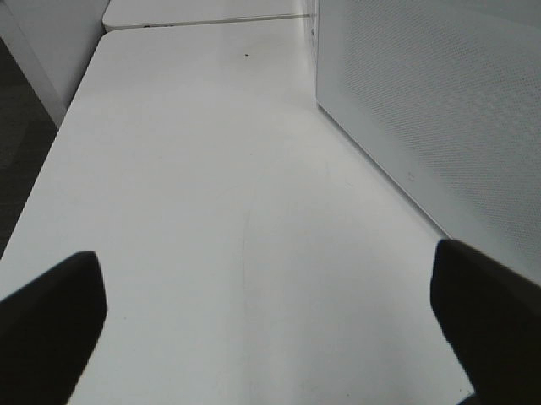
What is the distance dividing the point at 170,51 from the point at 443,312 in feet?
2.057

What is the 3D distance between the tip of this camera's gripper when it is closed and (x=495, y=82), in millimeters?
246

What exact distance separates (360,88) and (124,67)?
38.3cm

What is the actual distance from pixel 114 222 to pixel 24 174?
130.1 centimetres

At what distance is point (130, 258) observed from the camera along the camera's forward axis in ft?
1.395

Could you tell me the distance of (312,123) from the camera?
1.747 ft

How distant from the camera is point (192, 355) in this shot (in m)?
0.360

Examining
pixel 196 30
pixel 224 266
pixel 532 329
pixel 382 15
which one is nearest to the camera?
pixel 532 329

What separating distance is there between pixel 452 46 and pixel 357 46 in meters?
0.119

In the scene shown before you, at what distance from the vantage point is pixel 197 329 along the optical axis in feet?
1.229

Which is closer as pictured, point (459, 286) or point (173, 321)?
point (459, 286)

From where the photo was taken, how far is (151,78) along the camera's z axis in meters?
0.616

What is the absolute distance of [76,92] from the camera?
60.7cm

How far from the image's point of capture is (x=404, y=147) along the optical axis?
0.409m

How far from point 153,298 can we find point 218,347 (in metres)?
0.081

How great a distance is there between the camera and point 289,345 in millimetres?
360

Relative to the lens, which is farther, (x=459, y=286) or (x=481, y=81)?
(x=481, y=81)

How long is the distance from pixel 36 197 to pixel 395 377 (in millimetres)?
421

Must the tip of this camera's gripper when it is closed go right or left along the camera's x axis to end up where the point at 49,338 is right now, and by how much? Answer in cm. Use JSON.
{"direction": "left", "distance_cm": 4.9}

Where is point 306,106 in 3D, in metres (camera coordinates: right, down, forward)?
(0.050, -0.103, 0.554)

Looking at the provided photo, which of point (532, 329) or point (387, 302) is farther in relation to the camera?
point (387, 302)

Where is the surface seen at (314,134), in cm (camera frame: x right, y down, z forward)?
(5.6, -6.2, 52.0)

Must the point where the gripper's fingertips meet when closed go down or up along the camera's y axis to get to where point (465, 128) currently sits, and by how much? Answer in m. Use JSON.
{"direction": "up", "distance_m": 0.075}

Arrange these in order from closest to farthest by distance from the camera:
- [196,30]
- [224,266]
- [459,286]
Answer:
[459,286] → [224,266] → [196,30]

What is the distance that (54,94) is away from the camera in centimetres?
57.6

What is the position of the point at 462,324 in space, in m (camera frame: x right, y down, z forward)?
(0.049, 0.036, 0.107)

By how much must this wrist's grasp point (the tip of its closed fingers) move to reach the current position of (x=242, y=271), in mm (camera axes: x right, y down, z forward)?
(-26, 54, 287)
